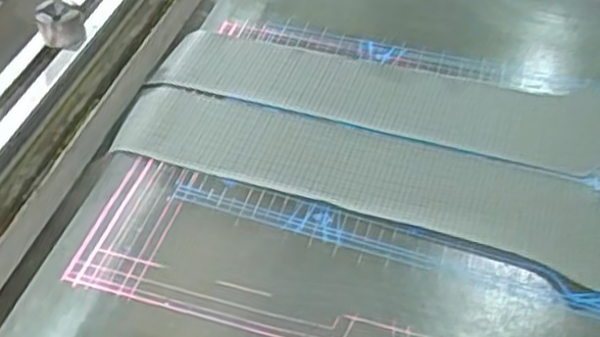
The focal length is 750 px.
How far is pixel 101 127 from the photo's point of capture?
0.692m

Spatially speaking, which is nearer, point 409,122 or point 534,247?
point 534,247

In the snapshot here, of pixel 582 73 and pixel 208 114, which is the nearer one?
pixel 208 114

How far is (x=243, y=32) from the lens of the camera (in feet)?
2.450

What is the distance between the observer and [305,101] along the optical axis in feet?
2.195

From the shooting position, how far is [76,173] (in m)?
0.657

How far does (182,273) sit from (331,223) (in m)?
0.121

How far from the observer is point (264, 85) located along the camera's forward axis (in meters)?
0.685

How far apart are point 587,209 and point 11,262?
1.482 feet

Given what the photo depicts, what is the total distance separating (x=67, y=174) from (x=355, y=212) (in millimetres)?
254

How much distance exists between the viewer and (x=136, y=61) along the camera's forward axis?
732mm

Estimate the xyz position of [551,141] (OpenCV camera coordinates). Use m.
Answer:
(0.221, -0.024, 0.650)

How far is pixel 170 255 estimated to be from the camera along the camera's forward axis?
0.552m

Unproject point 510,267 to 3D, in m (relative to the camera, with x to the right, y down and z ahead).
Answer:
(0.159, 0.074, 0.558)

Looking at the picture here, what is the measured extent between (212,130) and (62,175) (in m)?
0.133

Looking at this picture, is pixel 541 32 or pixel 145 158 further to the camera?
pixel 541 32

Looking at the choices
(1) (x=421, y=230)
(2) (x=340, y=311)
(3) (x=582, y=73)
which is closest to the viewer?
(2) (x=340, y=311)

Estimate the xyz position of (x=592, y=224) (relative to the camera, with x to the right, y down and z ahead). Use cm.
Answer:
(23.0, 4.4, 58.3)

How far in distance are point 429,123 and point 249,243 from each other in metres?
0.202

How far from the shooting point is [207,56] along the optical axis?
718 millimetres

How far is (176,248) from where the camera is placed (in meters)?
0.557

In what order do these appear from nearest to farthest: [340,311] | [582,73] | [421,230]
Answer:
[340,311], [421,230], [582,73]

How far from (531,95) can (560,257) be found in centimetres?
20.3
